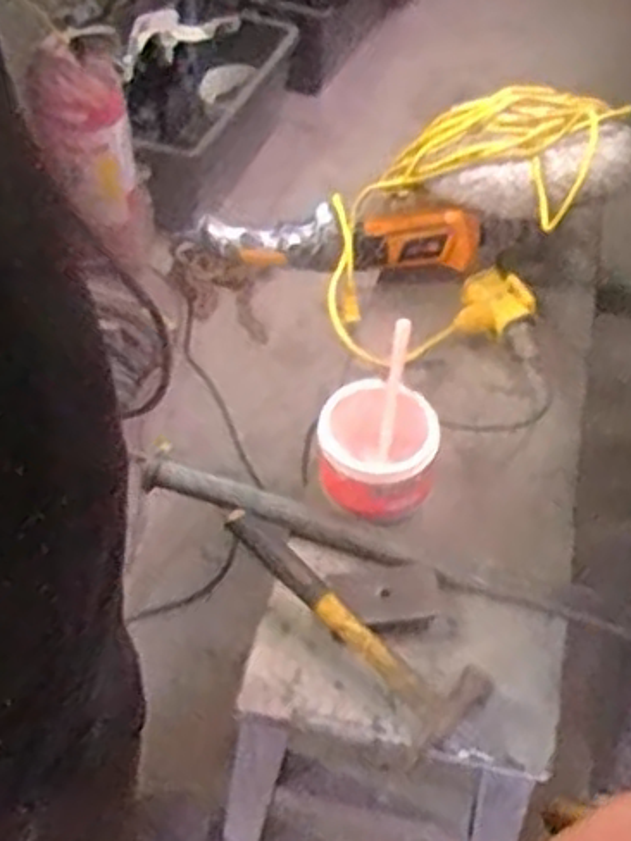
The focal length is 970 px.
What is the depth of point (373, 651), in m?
0.777
